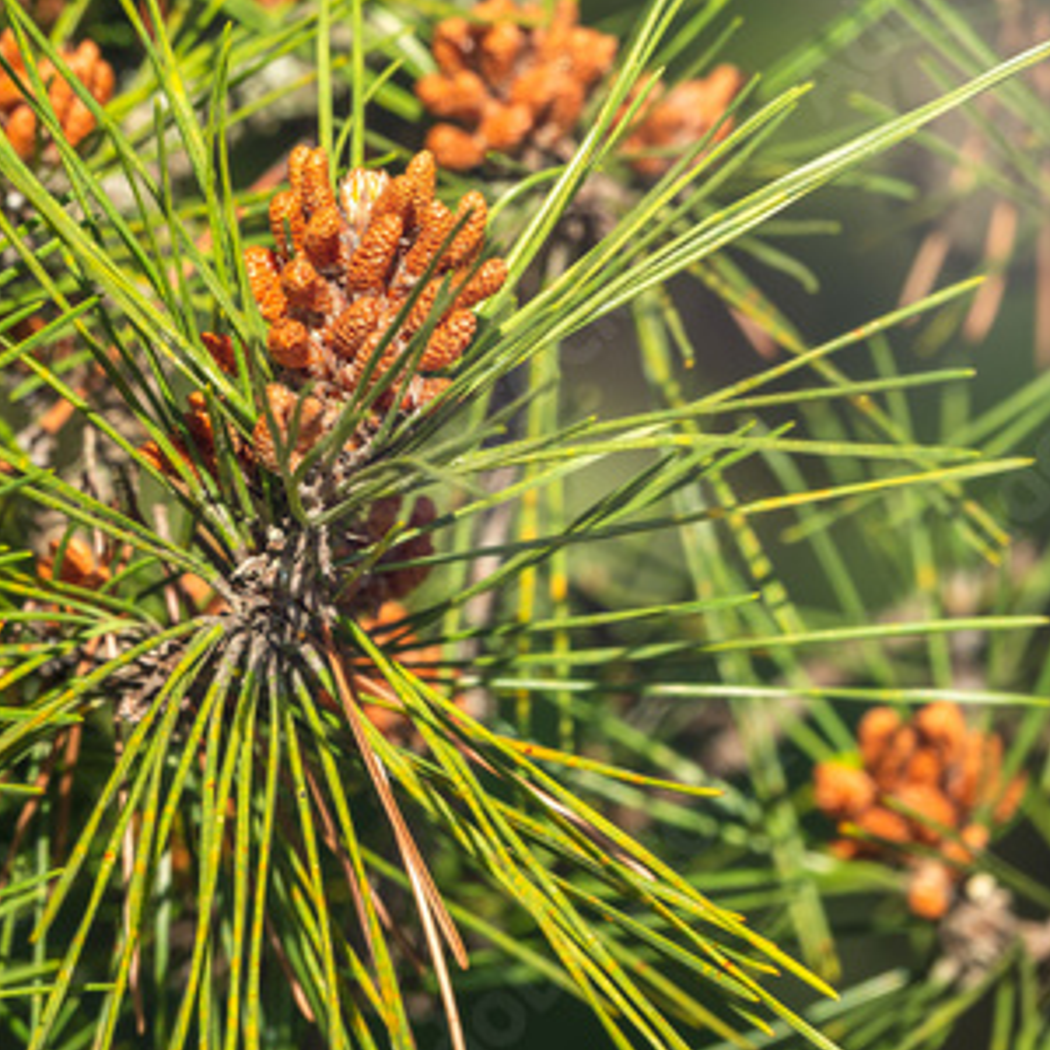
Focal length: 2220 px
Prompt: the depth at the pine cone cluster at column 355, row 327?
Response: around 0.258 m

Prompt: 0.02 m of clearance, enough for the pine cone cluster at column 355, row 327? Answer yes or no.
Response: no

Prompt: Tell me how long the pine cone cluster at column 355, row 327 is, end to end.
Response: around 0.053 m

